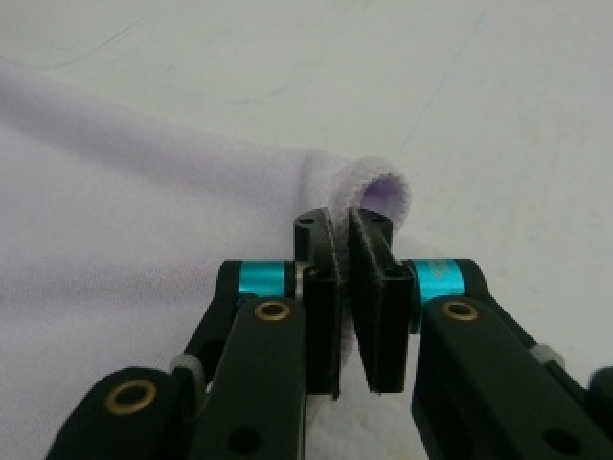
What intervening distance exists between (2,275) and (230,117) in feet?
0.405

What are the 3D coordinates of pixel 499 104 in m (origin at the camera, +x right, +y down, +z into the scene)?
(0.096, -0.063, 0.210)

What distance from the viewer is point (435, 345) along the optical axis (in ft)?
0.222

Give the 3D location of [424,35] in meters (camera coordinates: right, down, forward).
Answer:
(0.071, -0.117, 0.250)

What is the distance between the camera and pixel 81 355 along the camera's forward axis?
14.3cm

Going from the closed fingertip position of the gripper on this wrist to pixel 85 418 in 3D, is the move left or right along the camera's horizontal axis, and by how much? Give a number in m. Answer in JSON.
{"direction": "left", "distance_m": 0.033}

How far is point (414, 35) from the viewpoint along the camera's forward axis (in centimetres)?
25.1

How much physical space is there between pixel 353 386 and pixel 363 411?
0.035 ft

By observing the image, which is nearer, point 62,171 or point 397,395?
point 397,395

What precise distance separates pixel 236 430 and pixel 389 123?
0.181 m

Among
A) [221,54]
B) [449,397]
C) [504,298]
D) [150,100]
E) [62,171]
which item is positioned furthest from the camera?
[221,54]

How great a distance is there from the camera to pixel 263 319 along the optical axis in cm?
6.8

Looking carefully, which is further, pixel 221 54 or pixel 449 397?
pixel 221 54

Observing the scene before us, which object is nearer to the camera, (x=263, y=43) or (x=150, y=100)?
(x=150, y=100)

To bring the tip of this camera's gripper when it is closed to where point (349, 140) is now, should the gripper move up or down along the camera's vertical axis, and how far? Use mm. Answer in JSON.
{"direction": "up", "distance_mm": 49}

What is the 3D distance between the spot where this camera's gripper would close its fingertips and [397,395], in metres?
0.053

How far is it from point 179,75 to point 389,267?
20.5 cm

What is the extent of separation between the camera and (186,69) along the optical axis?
0.242 meters

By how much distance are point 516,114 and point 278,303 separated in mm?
183

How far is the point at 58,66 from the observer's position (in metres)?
0.253

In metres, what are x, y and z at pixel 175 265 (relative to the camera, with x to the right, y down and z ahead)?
(-0.052, 0.014, 0.162)

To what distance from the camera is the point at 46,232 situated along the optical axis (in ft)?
0.575

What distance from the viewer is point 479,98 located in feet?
0.699

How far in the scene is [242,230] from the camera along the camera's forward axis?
173 millimetres

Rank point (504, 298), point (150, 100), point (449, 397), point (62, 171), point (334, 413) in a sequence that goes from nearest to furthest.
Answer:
point (449, 397) → point (334, 413) → point (504, 298) → point (62, 171) → point (150, 100)

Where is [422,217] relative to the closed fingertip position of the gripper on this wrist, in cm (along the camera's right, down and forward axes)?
(4.1, -1.1, 5.8)

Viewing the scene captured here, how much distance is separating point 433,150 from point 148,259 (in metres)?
0.134
